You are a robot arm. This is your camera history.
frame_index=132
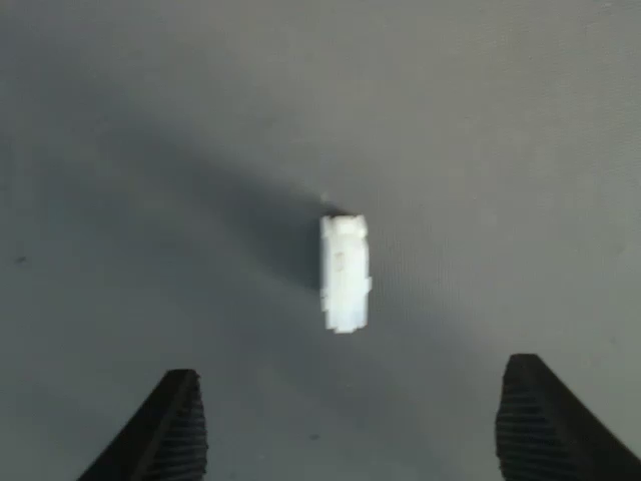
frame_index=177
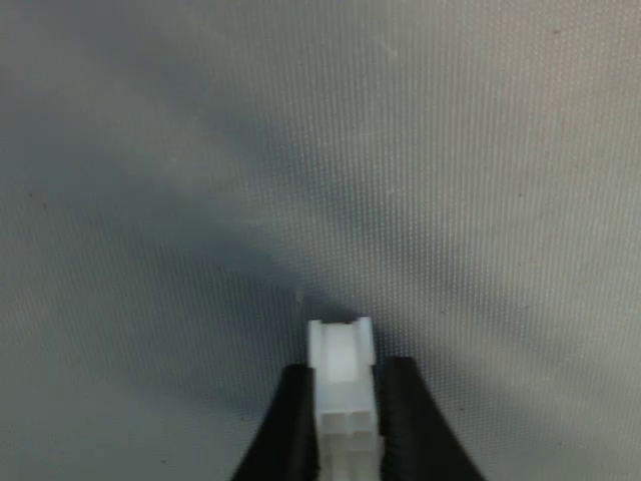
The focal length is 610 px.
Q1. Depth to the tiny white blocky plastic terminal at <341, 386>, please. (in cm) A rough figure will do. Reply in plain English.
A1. It's roughly 11 cm from the lens.

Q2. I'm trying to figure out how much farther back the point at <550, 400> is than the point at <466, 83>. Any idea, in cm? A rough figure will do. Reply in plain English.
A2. The point at <550, 400> sits 3 cm further back.

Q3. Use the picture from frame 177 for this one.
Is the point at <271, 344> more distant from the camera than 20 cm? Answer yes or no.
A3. No

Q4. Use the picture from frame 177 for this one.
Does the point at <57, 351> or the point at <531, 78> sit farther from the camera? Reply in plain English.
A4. The point at <57, 351> is deeper.

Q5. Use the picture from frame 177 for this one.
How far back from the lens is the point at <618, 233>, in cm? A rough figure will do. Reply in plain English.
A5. Somewhere near 11 cm.

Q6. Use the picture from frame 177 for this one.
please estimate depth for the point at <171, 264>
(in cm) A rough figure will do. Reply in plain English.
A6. Somewhere near 11 cm.

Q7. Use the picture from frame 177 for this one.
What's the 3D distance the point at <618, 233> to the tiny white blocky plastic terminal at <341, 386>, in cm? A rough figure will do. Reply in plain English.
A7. Best guess: 6 cm.

